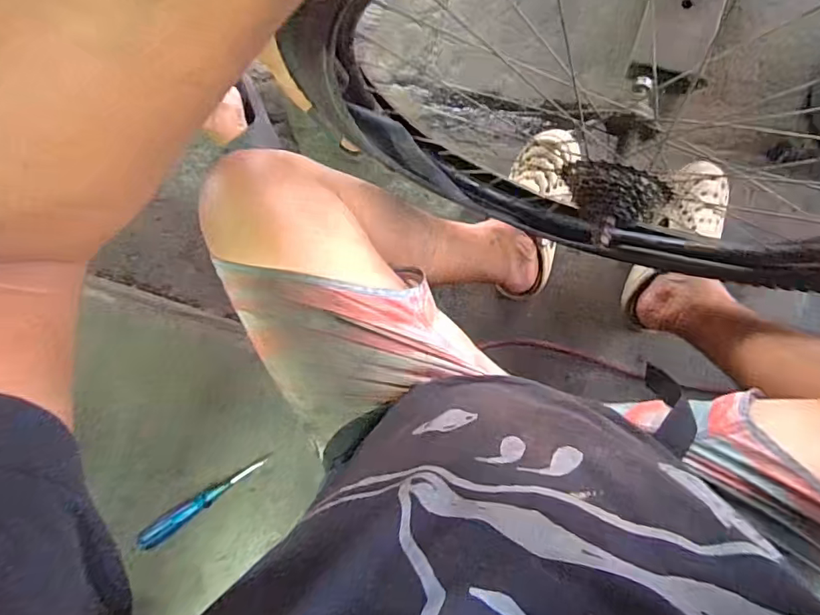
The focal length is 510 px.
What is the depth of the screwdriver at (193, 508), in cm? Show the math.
Opposite edges: (145, 550), (267, 456)
True span parallel to the image plane ≈ 20.7 cm
Span in pixels = √((267 - 145)² + (550 - 456)²) = 154 px
Depth = focal length × true span / span in pixels = 510 × 20.7 / 154 = 68.6 cm
